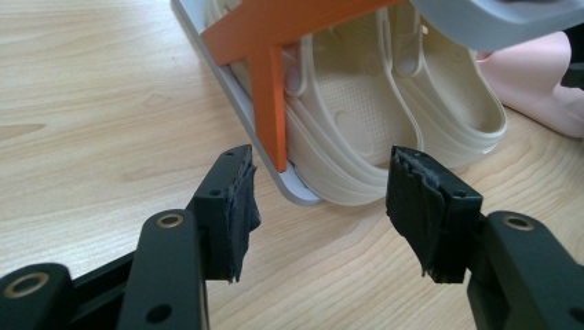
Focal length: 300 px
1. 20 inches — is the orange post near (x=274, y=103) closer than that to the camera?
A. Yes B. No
A
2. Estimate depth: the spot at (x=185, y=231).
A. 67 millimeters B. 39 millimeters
A
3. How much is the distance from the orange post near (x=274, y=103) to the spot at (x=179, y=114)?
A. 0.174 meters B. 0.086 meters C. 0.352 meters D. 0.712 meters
B
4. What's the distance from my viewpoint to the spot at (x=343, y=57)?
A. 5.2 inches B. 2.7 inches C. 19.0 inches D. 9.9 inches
D
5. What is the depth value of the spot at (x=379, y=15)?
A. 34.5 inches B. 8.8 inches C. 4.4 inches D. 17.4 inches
B
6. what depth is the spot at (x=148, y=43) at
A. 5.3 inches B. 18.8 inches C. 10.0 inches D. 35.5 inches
C
